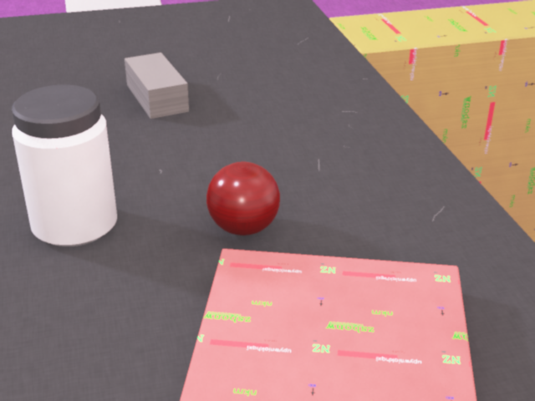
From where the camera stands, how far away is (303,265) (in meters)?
0.54

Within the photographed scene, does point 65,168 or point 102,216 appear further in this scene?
point 102,216

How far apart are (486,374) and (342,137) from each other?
0.32 m

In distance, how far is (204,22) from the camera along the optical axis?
1007mm

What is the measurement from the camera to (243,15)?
1031mm

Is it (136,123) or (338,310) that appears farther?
(136,123)

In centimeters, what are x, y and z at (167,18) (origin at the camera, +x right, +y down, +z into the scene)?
(-13.0, -23.6, 101.9)

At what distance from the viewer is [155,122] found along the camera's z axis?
773mm

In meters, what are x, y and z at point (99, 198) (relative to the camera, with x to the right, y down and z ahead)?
(-0.125, -0.002, 0.586)

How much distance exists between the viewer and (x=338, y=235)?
614 millimetres

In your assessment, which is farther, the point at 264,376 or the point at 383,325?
the point at 383,325

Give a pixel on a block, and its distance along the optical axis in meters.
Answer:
(156, 85), 0.772 meters

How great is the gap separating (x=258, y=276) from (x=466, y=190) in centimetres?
23.1

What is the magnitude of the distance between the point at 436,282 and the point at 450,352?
6.7 centimetres

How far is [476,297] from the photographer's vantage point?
0.55 metres

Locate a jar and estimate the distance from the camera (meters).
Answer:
(64, 164), 0.554 meters

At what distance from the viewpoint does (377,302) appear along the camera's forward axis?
0.51 m

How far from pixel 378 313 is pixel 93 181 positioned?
22.8cm

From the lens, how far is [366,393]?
445 mm
